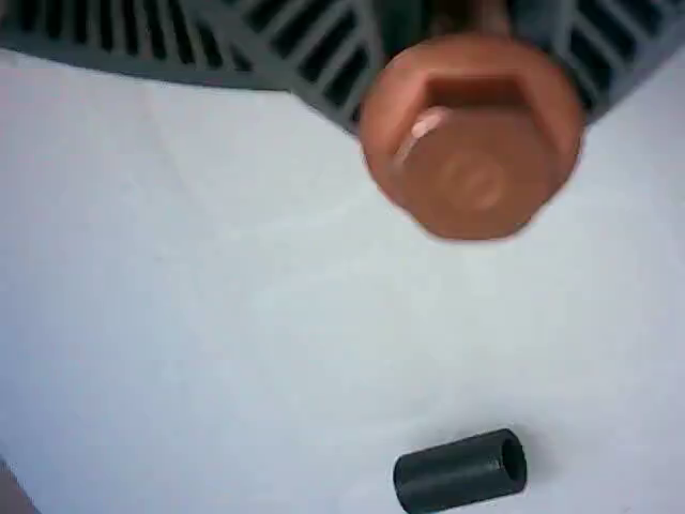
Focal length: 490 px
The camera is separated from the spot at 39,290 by 8 inches.
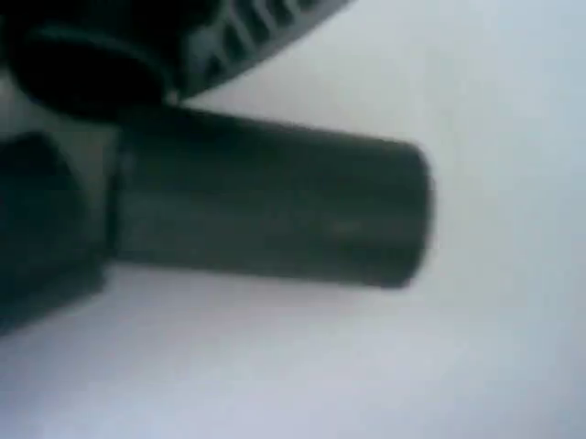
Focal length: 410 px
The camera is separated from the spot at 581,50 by 4 inches.
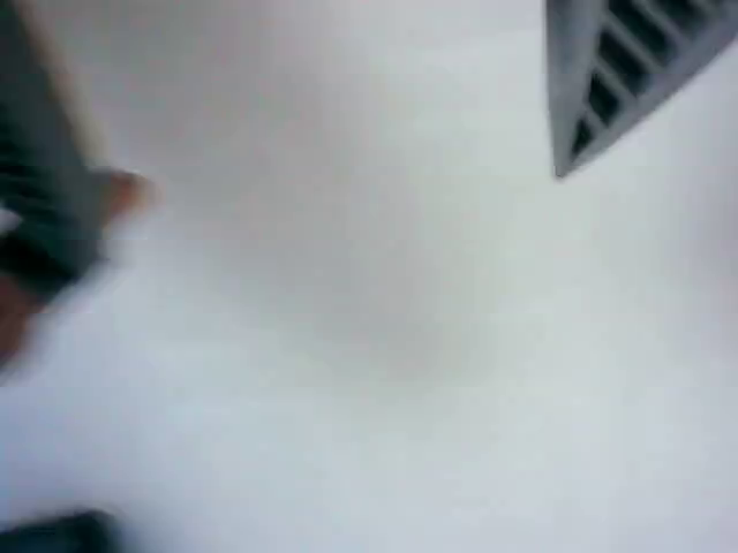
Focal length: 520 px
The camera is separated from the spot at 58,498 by 10 inches.
